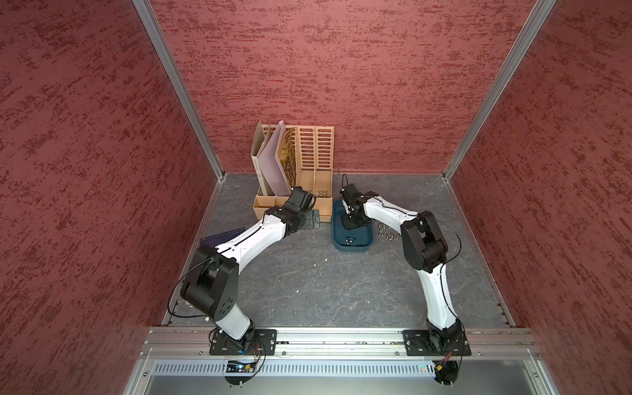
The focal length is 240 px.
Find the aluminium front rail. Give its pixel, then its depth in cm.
(291, 342), 77.3 cm
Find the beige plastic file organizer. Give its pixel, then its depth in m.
(305, 154), 1.174 m
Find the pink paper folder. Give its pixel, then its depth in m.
(276, 178), 1.024 m
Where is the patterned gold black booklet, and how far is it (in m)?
(287, 156), 1.029 m
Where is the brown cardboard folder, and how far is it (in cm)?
(260, 137), 98.5 cm
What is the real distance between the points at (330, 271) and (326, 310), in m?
0.138
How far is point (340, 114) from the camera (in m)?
1.004
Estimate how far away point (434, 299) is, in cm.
62.2
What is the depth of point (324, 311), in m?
0.820
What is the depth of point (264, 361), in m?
0.699
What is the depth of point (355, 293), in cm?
85.7
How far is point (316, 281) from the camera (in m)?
0.881
